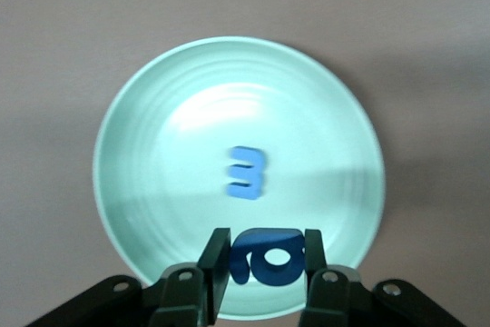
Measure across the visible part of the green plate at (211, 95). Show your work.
Real size ≈ 19.5 cm
Edge pixels: (93, 167), (377, 144)
Size in pixels = √((377 - 93)² + (167 - 144)²) = 285 px
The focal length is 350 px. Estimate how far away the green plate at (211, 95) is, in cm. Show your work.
Depth = focal length · real size / size in pixels = 350 · 19.5 / 285 = 23.9 cm
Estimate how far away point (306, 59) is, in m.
0.221
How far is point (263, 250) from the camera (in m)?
0.151
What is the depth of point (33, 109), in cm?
27.2
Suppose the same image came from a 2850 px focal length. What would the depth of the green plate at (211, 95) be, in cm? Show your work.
Depth = focal length · real size / size in pixels = 2850 · 19.5 / 285 = 195.0 cm
